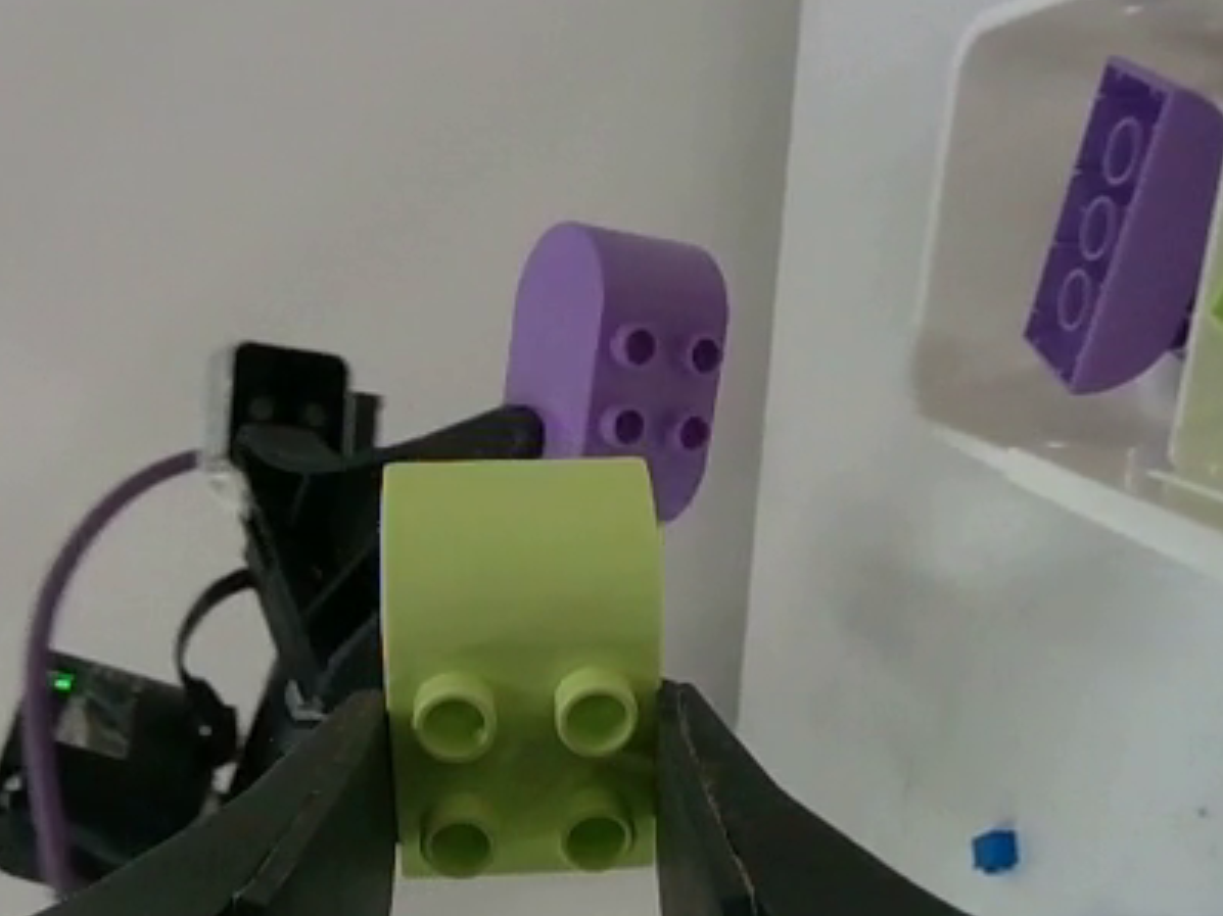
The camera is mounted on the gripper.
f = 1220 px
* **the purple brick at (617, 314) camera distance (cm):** 24
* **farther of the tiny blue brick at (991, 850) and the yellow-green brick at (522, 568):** tiny blue brick
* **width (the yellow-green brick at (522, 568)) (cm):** 3
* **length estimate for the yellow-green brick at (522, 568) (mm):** 49
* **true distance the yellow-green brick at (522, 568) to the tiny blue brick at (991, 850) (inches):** 11
